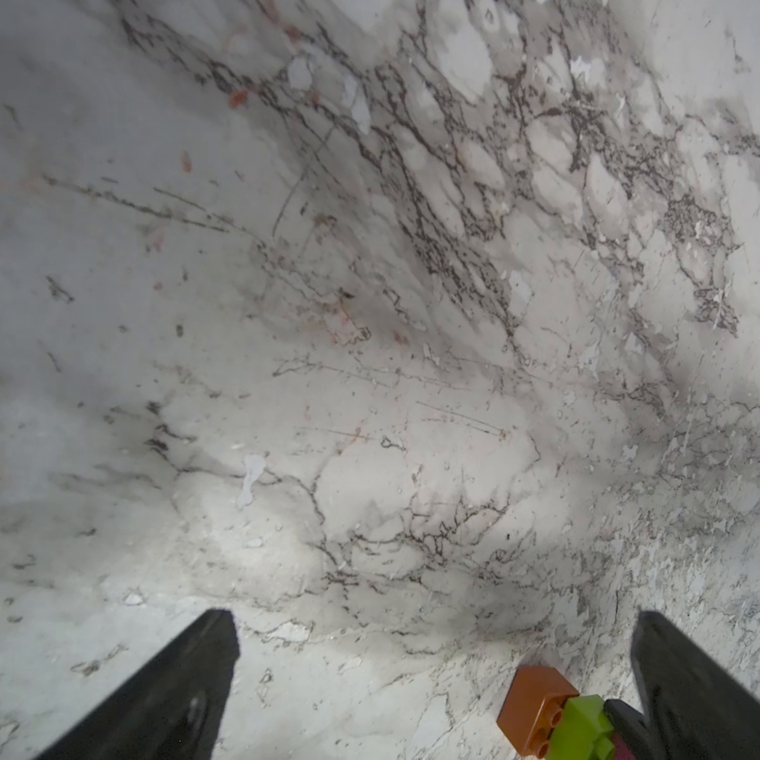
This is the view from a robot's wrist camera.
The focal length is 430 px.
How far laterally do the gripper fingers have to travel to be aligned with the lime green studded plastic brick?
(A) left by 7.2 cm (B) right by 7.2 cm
(B) right by 7.2 cm

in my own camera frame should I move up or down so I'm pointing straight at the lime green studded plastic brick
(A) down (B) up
(A) down

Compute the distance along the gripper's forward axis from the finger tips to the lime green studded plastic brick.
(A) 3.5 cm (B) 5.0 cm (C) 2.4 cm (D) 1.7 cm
(B) 5.0 cm

